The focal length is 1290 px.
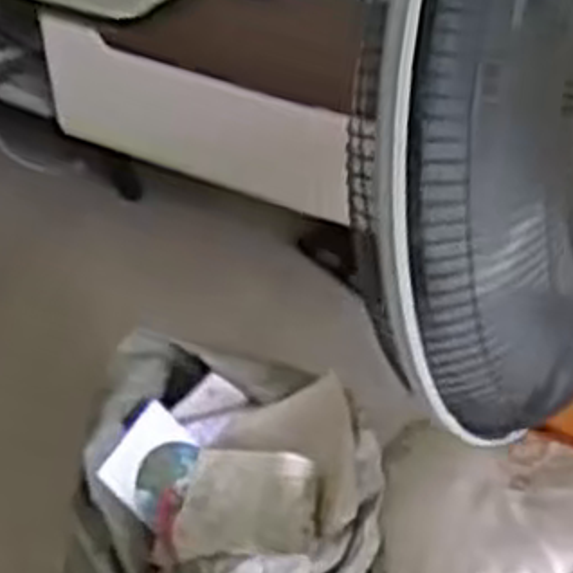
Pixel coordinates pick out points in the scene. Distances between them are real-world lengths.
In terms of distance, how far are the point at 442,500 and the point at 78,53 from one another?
60.05 inches

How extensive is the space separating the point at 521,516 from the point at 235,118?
1.519 m

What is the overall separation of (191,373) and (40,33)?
122.4 cm

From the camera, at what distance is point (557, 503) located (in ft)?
5.355

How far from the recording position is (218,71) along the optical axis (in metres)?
2.846

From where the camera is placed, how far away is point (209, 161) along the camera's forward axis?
294.7 centimetres

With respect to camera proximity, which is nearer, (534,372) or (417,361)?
(417,361)

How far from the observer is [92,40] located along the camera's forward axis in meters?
2.743

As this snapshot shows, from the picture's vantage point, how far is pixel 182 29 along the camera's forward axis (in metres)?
2.780

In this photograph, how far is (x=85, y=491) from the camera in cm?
167.9

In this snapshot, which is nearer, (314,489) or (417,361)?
(417,361)

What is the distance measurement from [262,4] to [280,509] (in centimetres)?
141.5

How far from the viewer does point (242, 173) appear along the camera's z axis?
9.699 feet

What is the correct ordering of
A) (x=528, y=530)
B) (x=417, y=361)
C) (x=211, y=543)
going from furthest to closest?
(x=211, y=543), (x=528, y=530), (x=417, y=361)

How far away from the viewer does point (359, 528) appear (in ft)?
5.133

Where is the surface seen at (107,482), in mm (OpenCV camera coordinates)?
(-234, 256, 1688)

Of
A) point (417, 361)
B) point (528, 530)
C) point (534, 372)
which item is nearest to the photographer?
point (417, 361)

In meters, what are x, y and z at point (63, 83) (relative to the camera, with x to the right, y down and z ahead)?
(-0.468, -0.424, 2.804)

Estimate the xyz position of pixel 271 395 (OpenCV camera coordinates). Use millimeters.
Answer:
(-22, 157, 1852)

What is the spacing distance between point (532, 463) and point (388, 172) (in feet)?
3.595

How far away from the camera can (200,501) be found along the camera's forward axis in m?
1.731

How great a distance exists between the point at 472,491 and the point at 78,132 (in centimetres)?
155.6

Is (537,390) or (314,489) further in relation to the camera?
(314,489)
